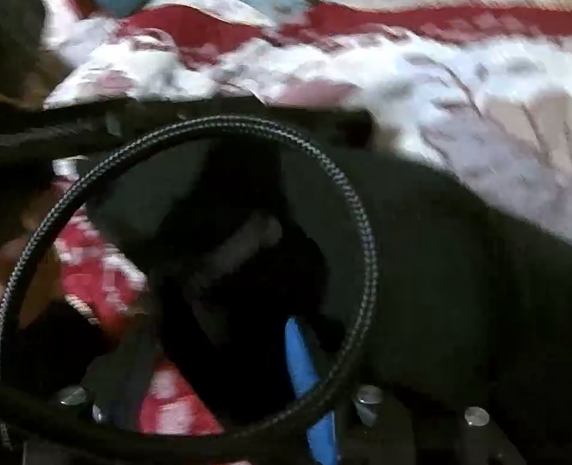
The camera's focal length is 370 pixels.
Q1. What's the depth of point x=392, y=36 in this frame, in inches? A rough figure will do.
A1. 13 in.

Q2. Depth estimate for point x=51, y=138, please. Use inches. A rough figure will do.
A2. 4 in.

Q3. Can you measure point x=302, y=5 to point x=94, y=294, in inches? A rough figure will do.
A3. 19 in.

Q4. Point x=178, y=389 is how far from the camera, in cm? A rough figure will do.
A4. 21 cm.

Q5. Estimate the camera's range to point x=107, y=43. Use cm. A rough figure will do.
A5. 73 cm.

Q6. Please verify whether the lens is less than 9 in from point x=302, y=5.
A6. No.

